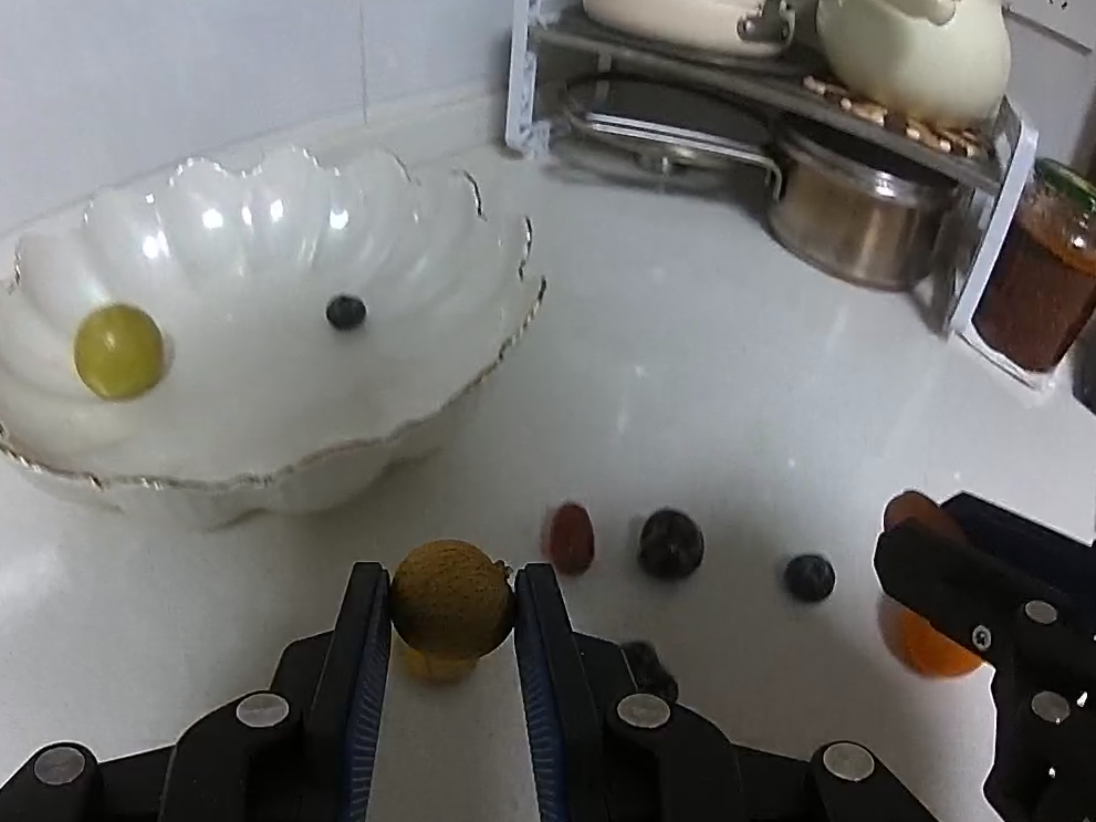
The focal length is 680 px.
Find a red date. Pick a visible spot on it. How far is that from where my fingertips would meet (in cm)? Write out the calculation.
Where the fingertips would meet: at (449, 586), depth ≈ 13.1 cm
Red date: at (571, 536), depth ≈ 25.9 cm
Forward = object depth - fingertip depth = 25.9 - 13.1 = 12.8 cm
Right of the fingertips ≈ 4.7 cm
Down from the fingertips ≈ 1.4 cm
Total distance = √(forward² + right² + down²) = √(12.8² + 4.7² + 1.4²) = 13.7 cm
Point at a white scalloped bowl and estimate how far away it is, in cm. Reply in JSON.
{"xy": [416, 279], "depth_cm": 37.4}
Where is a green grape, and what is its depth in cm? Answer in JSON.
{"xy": [117, 351], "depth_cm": 30.0}
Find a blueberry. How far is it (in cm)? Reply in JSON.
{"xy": [346, 312], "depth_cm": 35.6}
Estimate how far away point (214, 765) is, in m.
0.065
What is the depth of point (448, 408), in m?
0.240
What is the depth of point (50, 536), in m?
0.264
